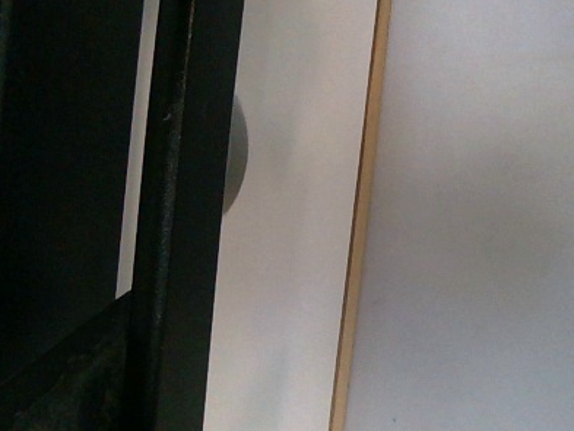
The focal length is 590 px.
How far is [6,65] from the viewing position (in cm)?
9.3

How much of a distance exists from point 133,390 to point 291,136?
0.420 feet

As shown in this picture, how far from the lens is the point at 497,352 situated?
22.9 cm

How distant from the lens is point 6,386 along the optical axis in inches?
3.04

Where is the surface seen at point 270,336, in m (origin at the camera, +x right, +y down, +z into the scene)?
(-0.005, 0.042, 0.203)

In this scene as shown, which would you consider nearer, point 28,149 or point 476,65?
point 28,149

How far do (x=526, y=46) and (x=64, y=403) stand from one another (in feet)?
0.690

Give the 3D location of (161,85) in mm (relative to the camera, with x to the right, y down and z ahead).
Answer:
(-17, -18, 83)

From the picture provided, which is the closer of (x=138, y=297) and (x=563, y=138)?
(x=138, y=297)

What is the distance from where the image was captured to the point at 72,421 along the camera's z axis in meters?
0.080

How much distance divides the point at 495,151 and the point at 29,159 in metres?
0.182

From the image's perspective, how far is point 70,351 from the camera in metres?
0.084

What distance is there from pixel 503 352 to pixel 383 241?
2.67 inches

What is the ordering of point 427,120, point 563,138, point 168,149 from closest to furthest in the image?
point 168,149 → point 563,138 → point 427,120

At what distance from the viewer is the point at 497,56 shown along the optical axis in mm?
228

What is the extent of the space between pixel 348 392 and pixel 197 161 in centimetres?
20.3

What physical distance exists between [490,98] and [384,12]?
0.197ft

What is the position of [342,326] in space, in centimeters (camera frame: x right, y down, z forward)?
(2.4, 4.8, 25.1)

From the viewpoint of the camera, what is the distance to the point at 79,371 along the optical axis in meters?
0.081

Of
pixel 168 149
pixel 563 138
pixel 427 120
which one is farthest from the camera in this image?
pixel 427 120

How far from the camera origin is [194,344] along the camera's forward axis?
9.1 cm

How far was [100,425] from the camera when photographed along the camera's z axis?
0.087 metres

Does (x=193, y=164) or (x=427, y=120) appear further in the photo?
(x=427, y=120)
